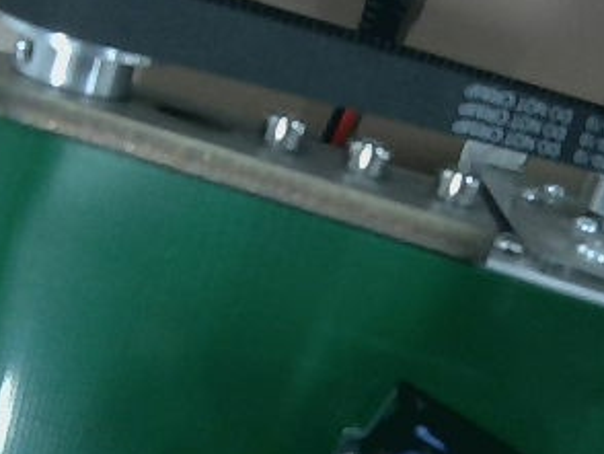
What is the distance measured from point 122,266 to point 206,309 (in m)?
0.015

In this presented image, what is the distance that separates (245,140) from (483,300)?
0.045 m

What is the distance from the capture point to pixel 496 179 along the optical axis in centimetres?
17.3

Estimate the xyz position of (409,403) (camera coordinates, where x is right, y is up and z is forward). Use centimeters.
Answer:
(1.7, -2.8, 14.9)

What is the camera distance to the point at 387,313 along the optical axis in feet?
0.488

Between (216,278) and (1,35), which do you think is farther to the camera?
(1,35)

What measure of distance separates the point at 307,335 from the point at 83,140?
45mm

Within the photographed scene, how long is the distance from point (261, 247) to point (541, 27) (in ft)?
0.307

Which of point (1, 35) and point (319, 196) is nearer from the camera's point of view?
point (319, 196)

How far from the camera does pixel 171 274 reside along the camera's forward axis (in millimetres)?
148

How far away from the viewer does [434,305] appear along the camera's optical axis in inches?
5.84

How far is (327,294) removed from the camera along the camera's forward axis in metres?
0.148

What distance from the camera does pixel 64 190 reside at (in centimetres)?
14.4

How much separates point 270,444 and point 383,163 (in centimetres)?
4.9

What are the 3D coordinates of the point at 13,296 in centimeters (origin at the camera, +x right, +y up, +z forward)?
(-4.5, -1.1, 14.9)

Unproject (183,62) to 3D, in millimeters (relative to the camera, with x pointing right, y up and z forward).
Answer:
(-18, 25, 143)

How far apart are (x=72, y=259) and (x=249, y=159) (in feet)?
0.103

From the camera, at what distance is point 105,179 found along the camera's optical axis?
0.143m

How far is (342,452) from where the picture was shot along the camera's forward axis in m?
0.151

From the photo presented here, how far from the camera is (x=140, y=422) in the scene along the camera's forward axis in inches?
6.08
